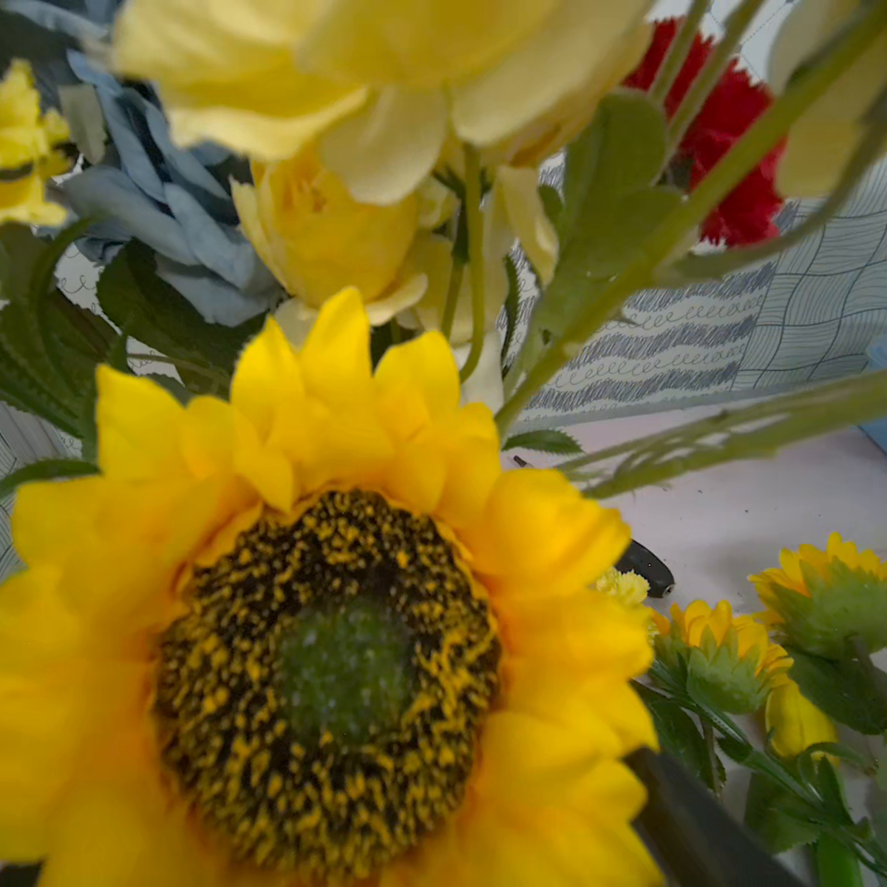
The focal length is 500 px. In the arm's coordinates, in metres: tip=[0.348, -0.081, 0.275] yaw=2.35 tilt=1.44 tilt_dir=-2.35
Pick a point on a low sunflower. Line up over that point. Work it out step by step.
Low sunflower: pixel (328, 675)
Where the gripper would land: below the image
Gap right in the image ≈ -0.006 m
Gap up in the image ≈ -0.010 m (as if seen from straight overhead; perspective puts the point's pixel above the landing spot)
Image right, in the arm's axes = (cos(yaw), sin(yaw)) = (cos(2.35), sin(2.35)) = (-0.703, 0.711)
Image up, in the arm's axes = (-sin(yaw), cos(yaw)) = (-0.711, -0.703)
Move = gap right × image right + gap up × image up = -0.006 × (-0.703, 0.711) + (-0.010) × (-0.711, -0.703) = (0.011, 0.003) m
New position = tip + move = (0.348, -0.081) + (0.011, 0.003) = (0.359, -0.078) m
Distance to move = √(0.011² + 0.003²) = 0.011 m
Lined up to begin with (within 0.02 m)? 0.011 < 0.02, so yes
